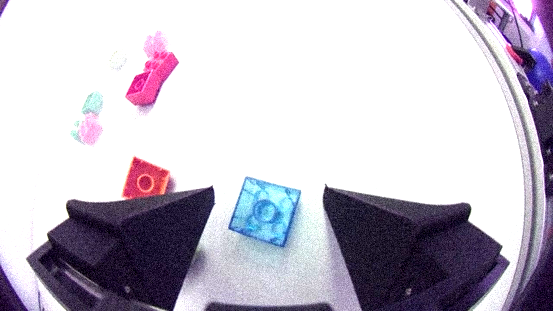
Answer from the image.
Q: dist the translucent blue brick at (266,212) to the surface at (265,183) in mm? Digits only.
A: 15
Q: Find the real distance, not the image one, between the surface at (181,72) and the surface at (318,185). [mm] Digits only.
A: 183
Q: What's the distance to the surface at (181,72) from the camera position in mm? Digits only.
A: 194
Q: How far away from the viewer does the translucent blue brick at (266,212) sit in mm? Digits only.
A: 98
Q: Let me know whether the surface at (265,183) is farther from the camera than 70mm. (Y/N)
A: Y
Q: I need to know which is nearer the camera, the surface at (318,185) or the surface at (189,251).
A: surface at (189,251)
